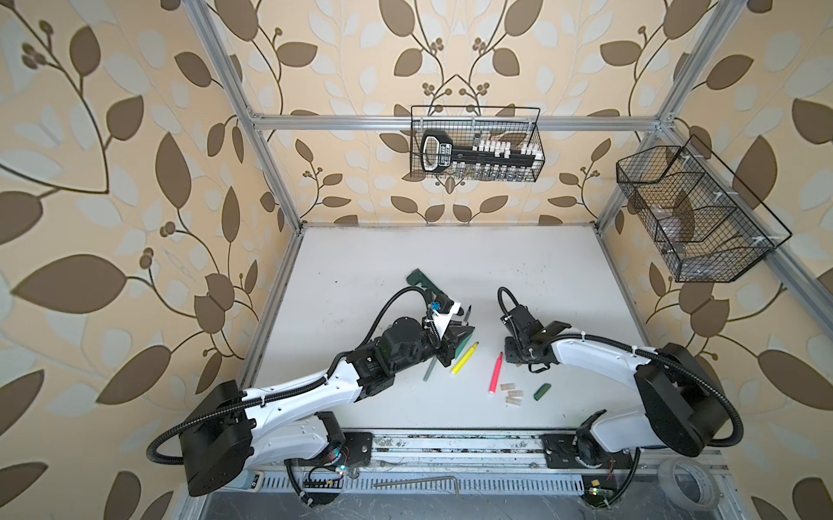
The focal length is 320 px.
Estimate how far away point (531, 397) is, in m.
0.834
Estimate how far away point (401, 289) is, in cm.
69.6
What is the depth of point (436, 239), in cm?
123.0
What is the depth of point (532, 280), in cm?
106.7
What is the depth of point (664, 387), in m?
0.440
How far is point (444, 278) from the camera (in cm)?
107.5
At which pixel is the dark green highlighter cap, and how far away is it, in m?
(541, 391), 0.834 m
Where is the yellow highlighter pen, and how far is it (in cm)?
(466, 358), 89.2 cm
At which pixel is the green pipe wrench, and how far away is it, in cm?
(416, 277), 105.3 cm
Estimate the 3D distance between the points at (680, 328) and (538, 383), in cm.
42.3
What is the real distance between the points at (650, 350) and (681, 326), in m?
0.527
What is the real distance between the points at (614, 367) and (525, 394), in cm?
37.5
